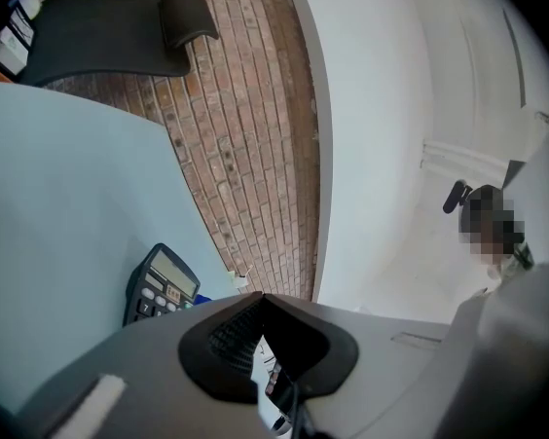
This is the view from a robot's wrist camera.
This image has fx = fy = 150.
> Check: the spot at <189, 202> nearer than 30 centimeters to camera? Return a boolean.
false
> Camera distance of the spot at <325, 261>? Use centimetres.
104.2 centimeters
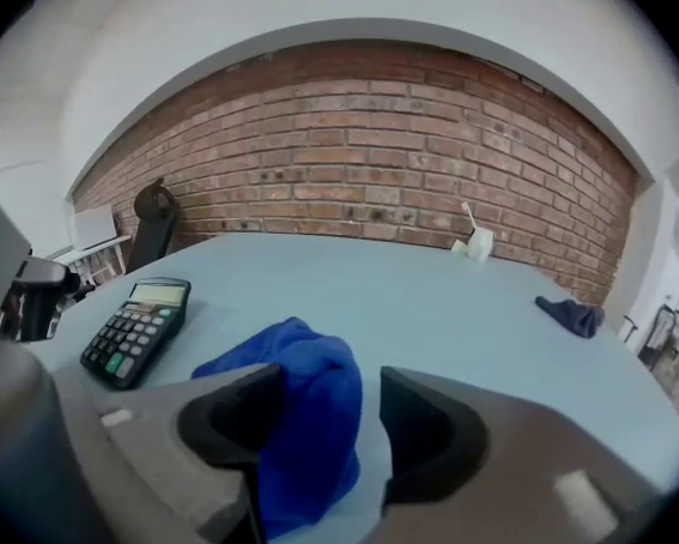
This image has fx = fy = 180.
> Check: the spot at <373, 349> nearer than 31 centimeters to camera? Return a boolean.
true
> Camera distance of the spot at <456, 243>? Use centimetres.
55.0 centimeters
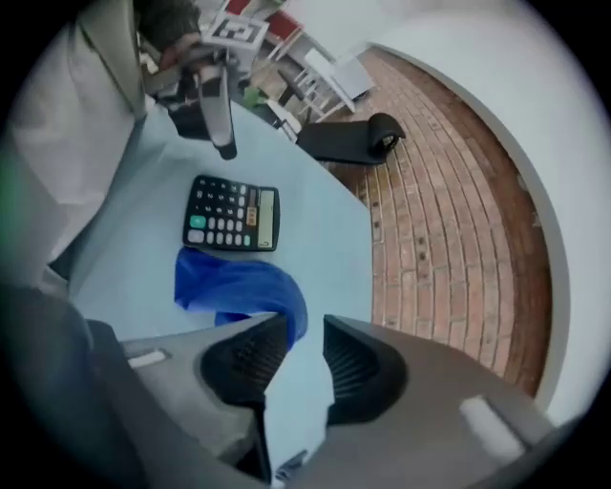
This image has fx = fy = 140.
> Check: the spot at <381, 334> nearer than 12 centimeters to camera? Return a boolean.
true
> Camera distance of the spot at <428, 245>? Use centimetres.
44.1 centimeters
